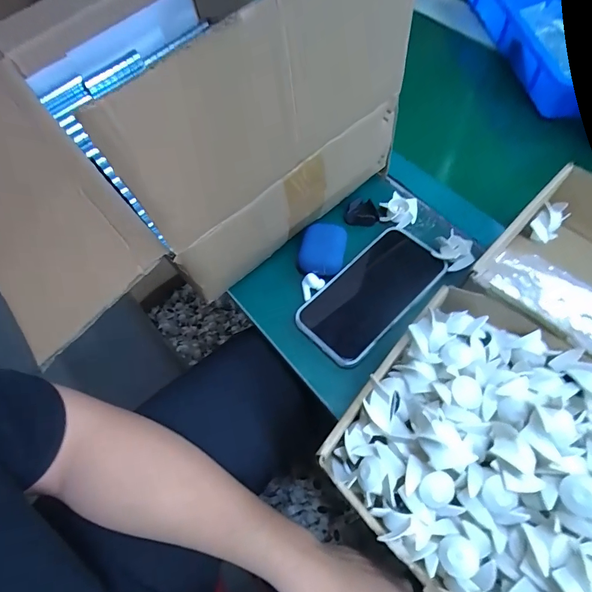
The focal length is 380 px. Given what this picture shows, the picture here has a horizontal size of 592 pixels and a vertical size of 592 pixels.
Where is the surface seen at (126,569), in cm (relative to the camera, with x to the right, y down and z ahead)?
(-15.7, 25.3, 35.1)

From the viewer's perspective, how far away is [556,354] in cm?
31.2

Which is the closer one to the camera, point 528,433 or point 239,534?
point 528,433

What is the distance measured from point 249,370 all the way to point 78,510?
0.676 ft

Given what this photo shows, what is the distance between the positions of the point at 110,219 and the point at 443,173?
44.6 cm

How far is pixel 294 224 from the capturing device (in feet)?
1.348

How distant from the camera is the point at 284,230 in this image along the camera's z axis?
40.8cm

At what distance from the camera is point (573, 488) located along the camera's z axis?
0.244 meters

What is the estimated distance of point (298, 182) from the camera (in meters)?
0.363

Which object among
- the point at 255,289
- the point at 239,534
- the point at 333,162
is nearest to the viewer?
the point at 239,534

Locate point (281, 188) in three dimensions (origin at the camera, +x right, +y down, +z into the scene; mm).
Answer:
(-13, -99, 351)

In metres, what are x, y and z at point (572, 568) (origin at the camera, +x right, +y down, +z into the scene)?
(0.165, 0.163, 0.229)

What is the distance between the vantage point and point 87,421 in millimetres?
338

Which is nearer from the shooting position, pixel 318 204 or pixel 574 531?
pixel 574 531

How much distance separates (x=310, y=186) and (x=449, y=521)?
12.01 inches

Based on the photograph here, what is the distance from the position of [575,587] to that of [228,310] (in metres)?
0.956

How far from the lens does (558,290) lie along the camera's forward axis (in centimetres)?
41.7

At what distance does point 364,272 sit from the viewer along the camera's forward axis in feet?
1.395

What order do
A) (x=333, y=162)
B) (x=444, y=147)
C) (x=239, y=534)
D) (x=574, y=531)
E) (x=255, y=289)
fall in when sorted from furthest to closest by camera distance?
(x=444, y=147) → (x=255, y=289) → (x=333, y=162) → (x=239, y=534) → (x=574, y=531)

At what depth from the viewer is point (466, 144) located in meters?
0.577

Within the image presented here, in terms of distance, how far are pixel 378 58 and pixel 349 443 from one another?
324 mm

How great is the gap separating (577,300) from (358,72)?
0.326 meters

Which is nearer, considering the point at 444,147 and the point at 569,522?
the point at 569,522
